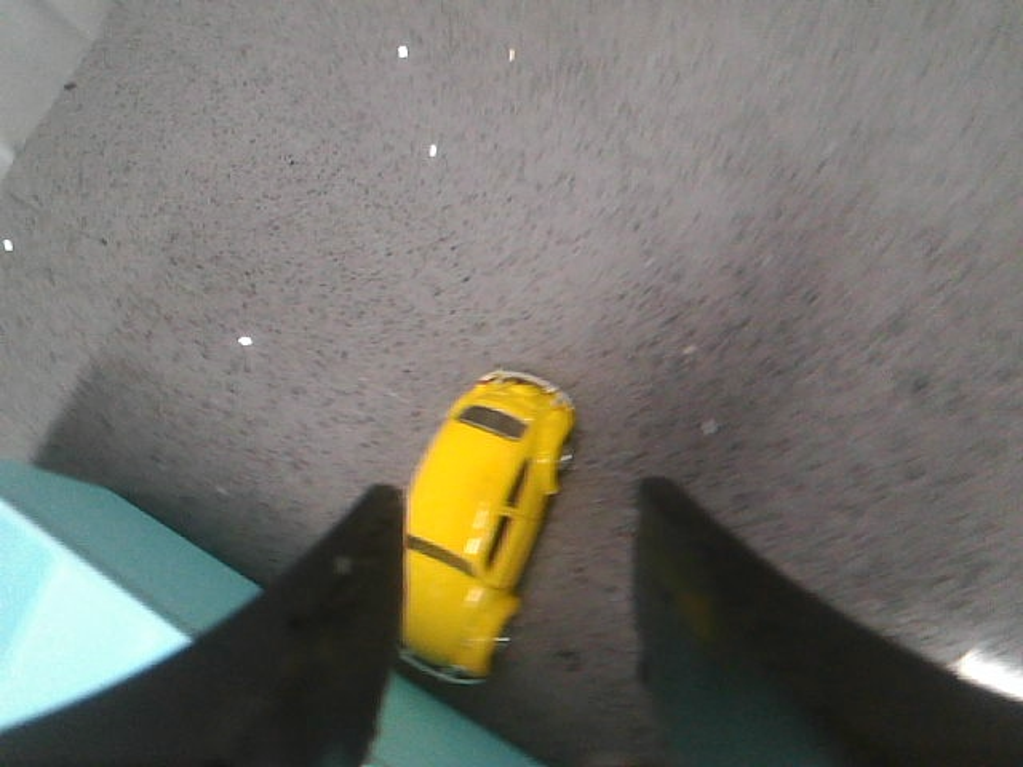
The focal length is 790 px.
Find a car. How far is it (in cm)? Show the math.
Location: (499, 454)
Edges: (421, 668), (526, 374)
Size in the image = √((526 − 421)² + (668 − 374)²) = 312 px
Real size ≈ 11.5 cm
Distance from the camera = focal length × real size / size in the image = 790 × 11.5 / 312 = 29.1 cm
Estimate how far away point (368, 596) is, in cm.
9.3
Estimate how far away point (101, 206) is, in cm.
43.3
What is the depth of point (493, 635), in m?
0.276
